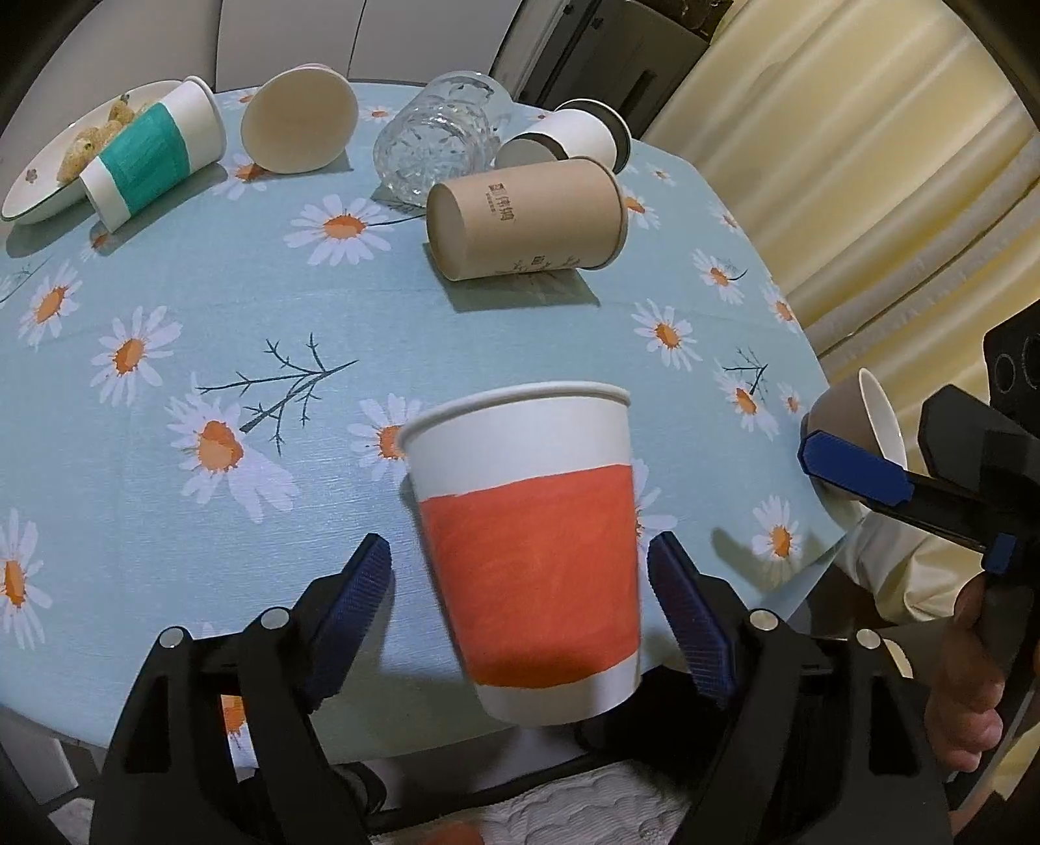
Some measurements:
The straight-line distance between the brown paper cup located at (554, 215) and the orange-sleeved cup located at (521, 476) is 0.134 meters.
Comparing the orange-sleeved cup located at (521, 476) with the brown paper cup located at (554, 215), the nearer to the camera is the orange-sleeved cup.
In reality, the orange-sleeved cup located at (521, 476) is 0.059 meters wide.
